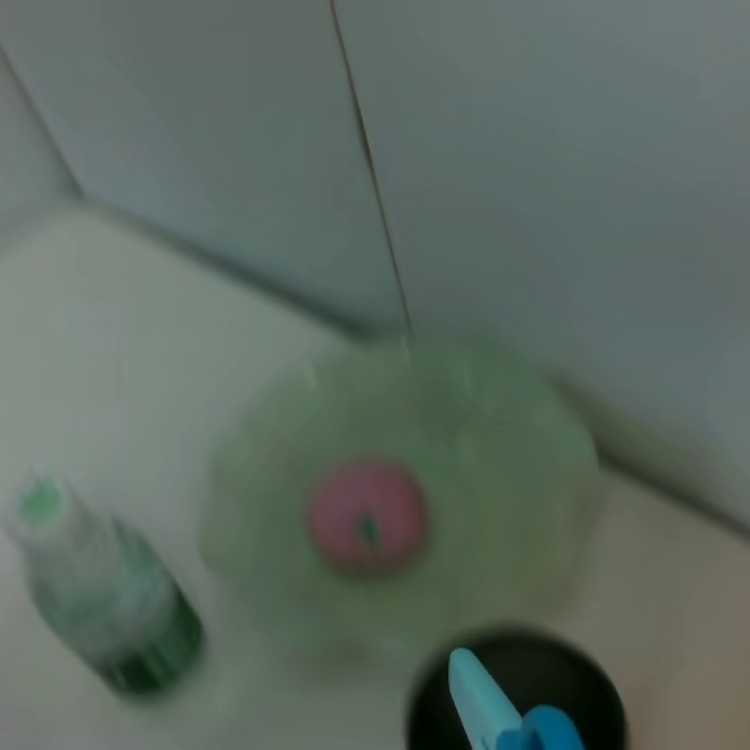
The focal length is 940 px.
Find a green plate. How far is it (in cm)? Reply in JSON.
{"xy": [486, 453], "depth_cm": 56.6}
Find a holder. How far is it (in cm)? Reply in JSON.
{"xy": [588, 705], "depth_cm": 36.8}
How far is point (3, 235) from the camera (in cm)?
88.0
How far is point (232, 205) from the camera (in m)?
0.696
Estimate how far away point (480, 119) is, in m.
0.449
